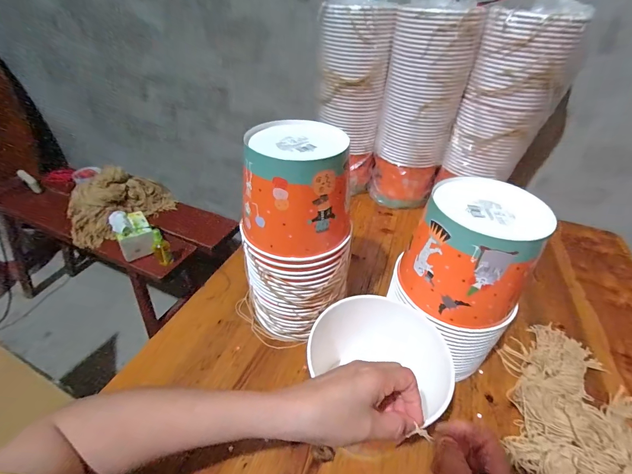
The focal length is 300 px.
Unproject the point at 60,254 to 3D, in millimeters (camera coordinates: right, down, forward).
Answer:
(-1231, 84, 1438)

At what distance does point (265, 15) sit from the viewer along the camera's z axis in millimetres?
846

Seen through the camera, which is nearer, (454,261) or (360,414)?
(360,414)

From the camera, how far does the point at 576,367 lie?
463 mm

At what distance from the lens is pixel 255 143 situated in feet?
1.218

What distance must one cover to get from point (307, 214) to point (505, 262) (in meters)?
0.221

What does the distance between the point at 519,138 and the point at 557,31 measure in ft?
0.595

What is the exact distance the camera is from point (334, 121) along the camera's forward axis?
29.62 inches

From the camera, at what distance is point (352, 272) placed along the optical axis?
24.73 inches

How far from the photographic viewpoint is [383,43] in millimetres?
635

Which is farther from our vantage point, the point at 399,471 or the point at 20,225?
the point at 20,225

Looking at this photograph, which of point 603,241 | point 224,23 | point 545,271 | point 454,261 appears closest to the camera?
point 454,261

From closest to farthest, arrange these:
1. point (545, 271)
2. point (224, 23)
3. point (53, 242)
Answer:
1. point (545, 271)
2. point (224, 23)
3. point (53, 242)

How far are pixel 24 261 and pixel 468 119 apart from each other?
174.8cm

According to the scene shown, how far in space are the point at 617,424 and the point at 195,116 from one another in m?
1.384

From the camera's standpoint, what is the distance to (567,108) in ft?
2.217

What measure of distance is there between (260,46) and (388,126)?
0.501 m

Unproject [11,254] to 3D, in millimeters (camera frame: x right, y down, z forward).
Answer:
(-1252, 74, 1228)

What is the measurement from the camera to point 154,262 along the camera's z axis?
0.924 metres

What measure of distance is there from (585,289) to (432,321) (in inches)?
18.32

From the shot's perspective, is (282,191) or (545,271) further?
(545,271)

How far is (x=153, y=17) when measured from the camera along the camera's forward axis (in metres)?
0.923

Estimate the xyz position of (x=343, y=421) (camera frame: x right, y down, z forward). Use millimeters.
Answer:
(22, 151, 244)
